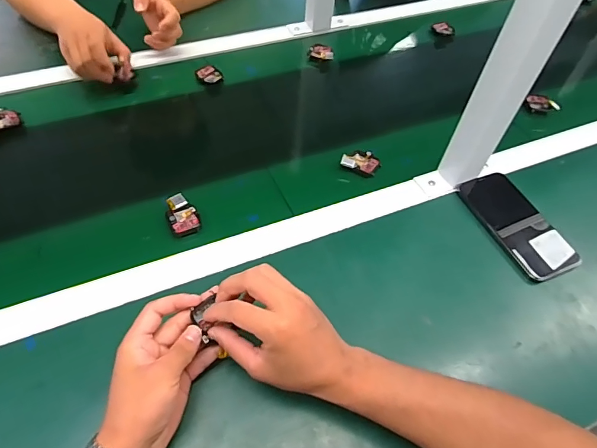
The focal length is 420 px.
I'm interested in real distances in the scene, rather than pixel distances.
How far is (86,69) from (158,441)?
546 mm

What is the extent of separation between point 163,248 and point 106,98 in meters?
0.335

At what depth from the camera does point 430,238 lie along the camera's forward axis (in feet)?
1.723

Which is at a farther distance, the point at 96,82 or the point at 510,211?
the point at 96,82

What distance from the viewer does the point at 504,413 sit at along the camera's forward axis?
336mm

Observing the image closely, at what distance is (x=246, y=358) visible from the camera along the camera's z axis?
14.03 inches

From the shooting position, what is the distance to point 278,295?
1.156ft

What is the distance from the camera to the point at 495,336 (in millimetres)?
451

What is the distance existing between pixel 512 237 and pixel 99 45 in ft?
2.068

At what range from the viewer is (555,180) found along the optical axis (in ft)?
1.930

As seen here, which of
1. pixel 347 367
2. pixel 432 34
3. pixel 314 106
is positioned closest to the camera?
pixel 347 367

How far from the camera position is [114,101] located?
2.246 ft

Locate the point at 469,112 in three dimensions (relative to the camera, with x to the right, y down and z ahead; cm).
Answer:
(20.5, -13.4, 51.1)

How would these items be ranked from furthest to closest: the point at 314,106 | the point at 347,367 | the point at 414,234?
the point at 314,106 > the point at 414,234 > the point at 347,367

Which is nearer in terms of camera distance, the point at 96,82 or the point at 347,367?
the point at 347,367

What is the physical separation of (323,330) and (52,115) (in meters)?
0.558

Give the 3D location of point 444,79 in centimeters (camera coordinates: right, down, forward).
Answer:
(29.9, -29.7, 87.3)

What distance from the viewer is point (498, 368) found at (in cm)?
42.9

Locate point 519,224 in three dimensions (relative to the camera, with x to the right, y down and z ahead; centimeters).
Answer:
(27.4, 0.2, 52.7)

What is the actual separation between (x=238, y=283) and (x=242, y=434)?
143mm

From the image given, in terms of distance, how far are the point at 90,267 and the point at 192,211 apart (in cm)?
13.3

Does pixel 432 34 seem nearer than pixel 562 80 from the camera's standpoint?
Yes

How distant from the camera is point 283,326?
0.335 meters
